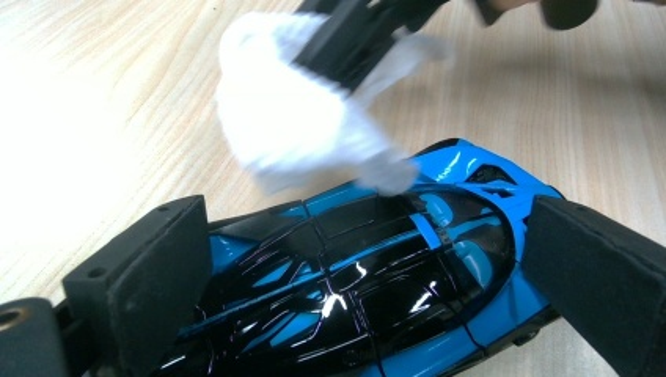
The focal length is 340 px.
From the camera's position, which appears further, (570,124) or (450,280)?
(570,124)

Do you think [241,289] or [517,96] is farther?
[517,96]

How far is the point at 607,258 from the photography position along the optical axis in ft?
0.218

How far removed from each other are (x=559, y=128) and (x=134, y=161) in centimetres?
19.9

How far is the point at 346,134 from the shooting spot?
8.3 centimetres

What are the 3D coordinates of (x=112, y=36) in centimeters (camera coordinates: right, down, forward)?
(-13.3, -9.1, 20.3)

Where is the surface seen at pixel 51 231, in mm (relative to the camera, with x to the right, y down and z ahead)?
(-108, 16, 129)

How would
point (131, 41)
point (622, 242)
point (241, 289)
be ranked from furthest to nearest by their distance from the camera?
point (131, 41) → point (241, 289) → point (622, 242)

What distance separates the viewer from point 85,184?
0.464 feet

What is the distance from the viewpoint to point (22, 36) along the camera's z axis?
0.202 m

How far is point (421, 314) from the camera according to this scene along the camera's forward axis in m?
0.084

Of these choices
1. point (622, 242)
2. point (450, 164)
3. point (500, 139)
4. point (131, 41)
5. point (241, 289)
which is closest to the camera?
point (622, 242)

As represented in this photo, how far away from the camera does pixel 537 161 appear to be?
0.153 m

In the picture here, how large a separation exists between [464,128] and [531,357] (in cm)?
10.0

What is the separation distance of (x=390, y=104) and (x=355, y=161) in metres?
0.096

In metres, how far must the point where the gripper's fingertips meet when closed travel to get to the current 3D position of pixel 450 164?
0.035

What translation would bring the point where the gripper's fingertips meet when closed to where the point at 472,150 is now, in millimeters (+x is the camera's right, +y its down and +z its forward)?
(40, -21, 9)

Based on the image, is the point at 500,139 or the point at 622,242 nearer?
the point at 622,242

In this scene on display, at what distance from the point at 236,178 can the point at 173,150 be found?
35mm

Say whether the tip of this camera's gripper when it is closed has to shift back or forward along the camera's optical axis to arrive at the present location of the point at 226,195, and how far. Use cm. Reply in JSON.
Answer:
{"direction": "forward", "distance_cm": 2.6}

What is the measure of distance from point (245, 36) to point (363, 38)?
0.037m

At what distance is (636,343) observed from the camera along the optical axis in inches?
2.40

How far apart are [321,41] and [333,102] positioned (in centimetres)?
3.5

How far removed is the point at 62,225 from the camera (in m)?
0.131

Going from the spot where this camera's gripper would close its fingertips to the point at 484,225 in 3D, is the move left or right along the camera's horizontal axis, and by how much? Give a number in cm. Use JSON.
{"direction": "right", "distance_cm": 3.7}

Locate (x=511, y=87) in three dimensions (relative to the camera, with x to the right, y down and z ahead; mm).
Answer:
(95, -54, 182)

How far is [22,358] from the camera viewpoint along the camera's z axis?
4.4 cm
